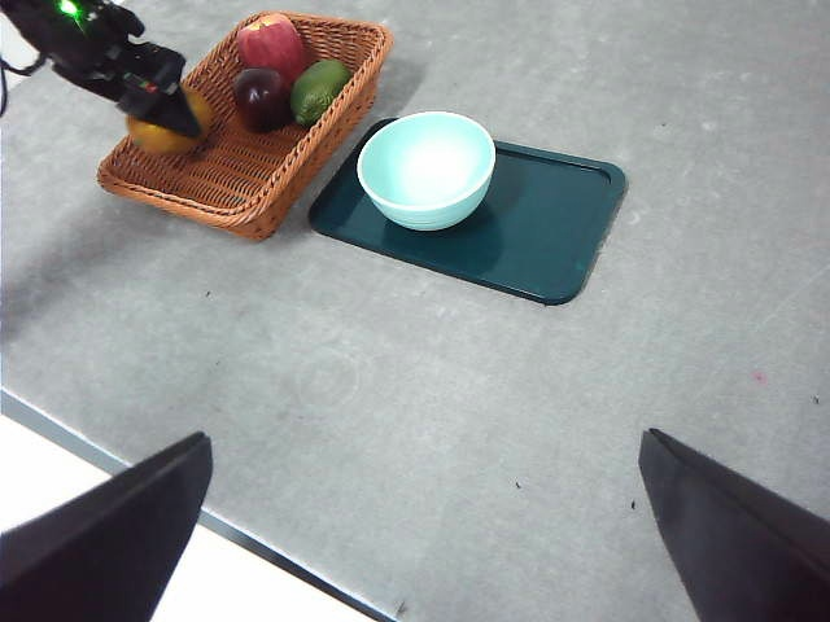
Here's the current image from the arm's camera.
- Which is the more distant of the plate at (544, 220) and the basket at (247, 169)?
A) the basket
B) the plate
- A
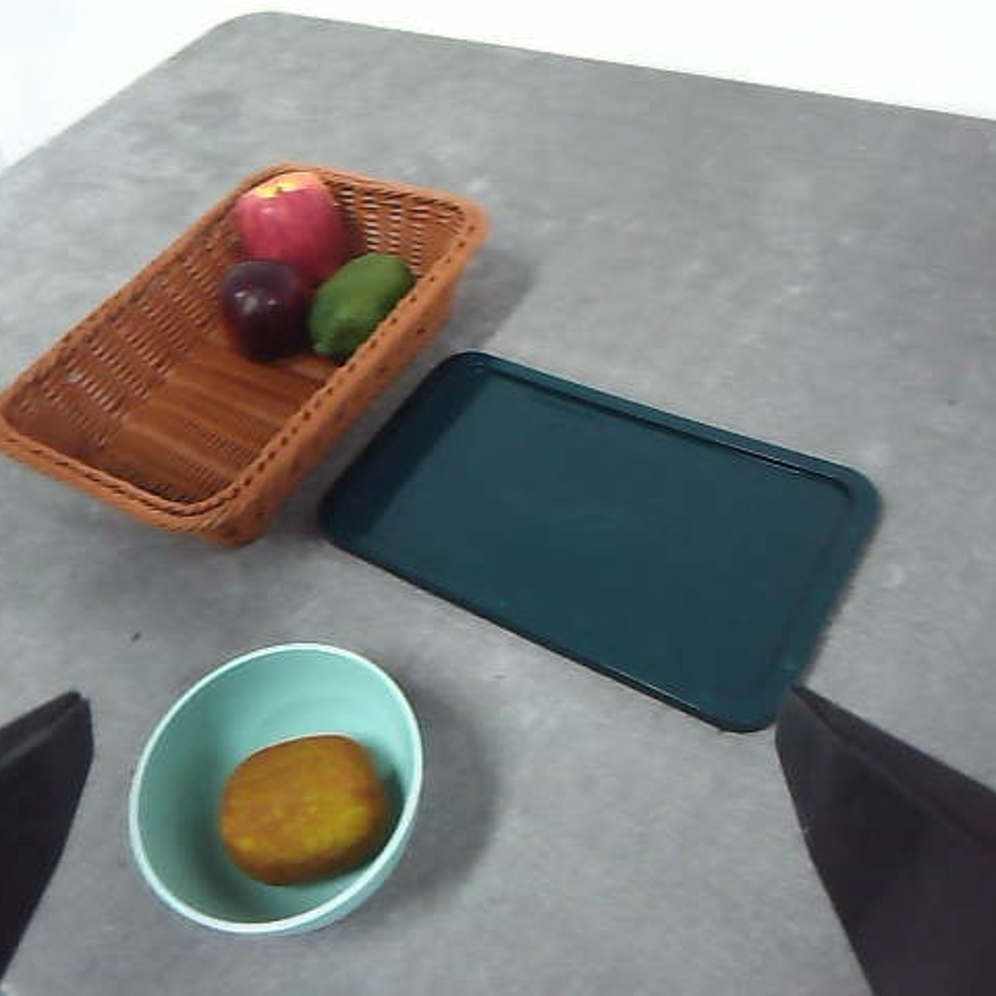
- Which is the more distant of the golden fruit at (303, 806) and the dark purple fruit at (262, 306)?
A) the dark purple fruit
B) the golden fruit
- A
